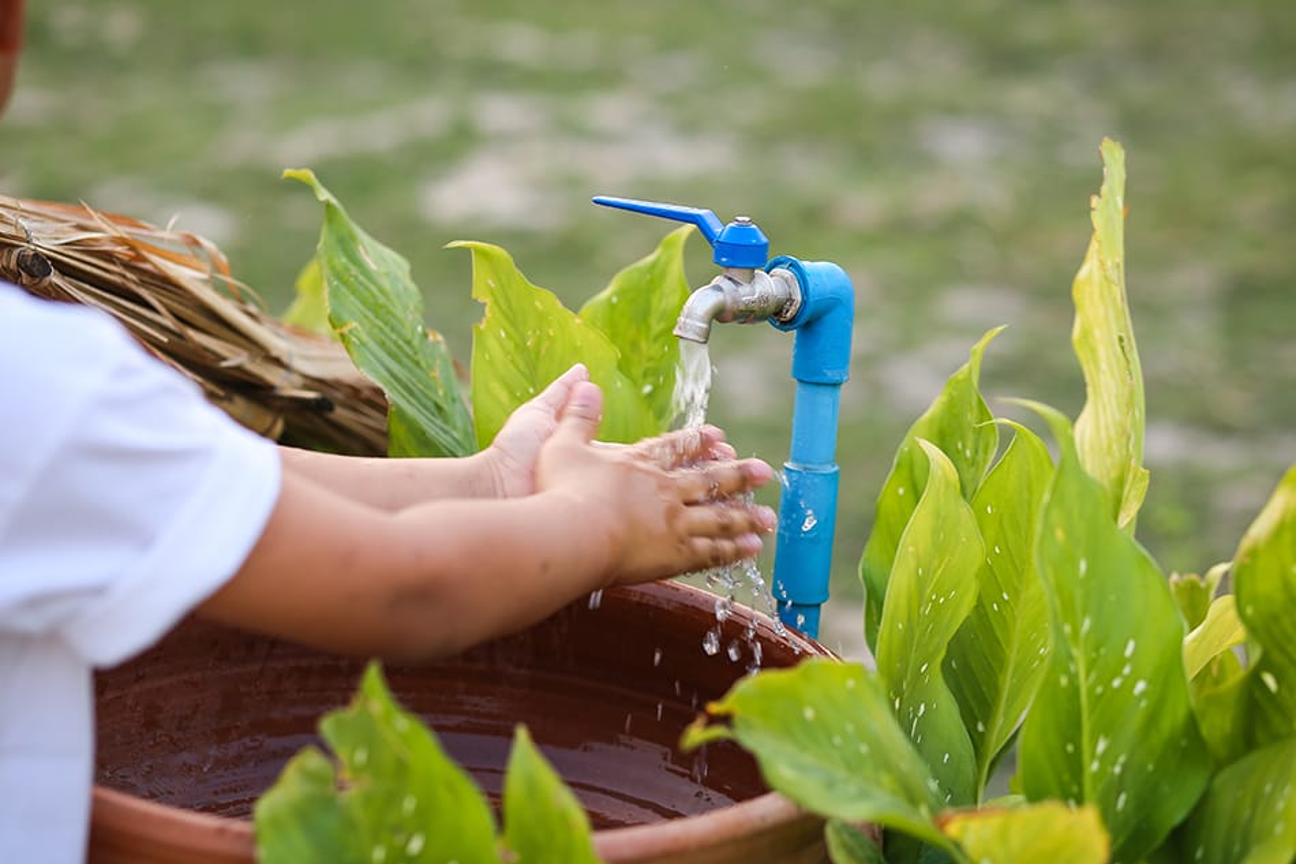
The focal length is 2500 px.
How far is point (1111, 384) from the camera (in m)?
1.24
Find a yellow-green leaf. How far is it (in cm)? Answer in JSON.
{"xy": [1109, 354], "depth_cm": 123.8}
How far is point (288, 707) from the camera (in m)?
1.28
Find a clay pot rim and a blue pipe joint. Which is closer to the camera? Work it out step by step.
Clay pot rim: pixel (609, 844), depth: about 100.2 cm
Blue pipe joint: pixel (805, 542), depth: about 125.8 cm
Comparison: 100.2 < 125.8
Closer to the camera: clay pot rim
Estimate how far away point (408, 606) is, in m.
1.02
